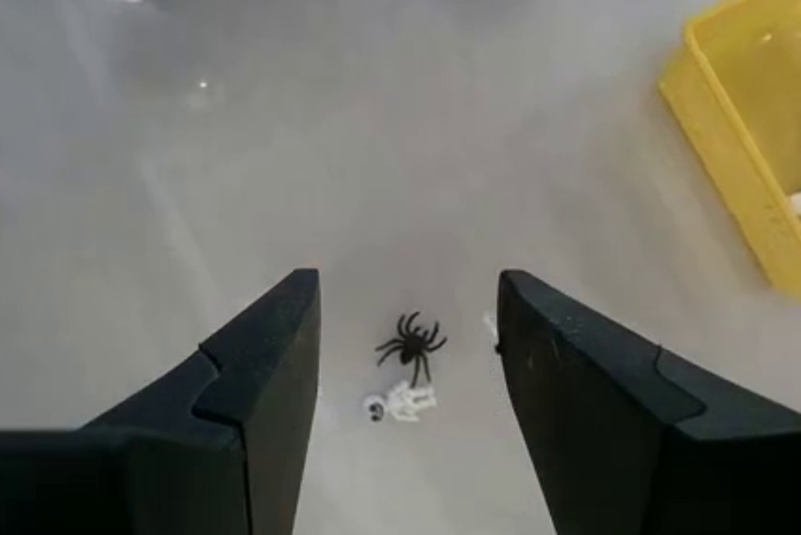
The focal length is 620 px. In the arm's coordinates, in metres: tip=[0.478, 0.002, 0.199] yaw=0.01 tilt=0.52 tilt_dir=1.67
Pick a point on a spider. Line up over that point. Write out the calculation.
Spider: at (412, 345)
Where the gripper would land: (404, 301)
Offset right in the picture ≈ 0.004 m
Offset up in the picture ≈ -0.021 m
Picture right, in the arm's axes = (cos(yaw), sin(yaw)) = (cos(0.01), sin(0.01)) = (1.000, 0.010)
Picture up, in the arm's axes = (-sin(yaw), cos(yaw)) = (-0.010, 1.000)
Move = offset right × picture right + offset up × picture up = 0.004 × (1.000, 0.010) + (-0.021) × (-0.010, 1.000) = (0.004, -0.021) m
New position = tip + move = (0.478, 0.002) + (0.004, -0.021) = (0.482, -0.019) m
Length of the move = √(0.004² + (-0.021)²) = 0.021 m
Lined up to begin with (within 0.02 m)? 0.021 ≥ 0.02, so no
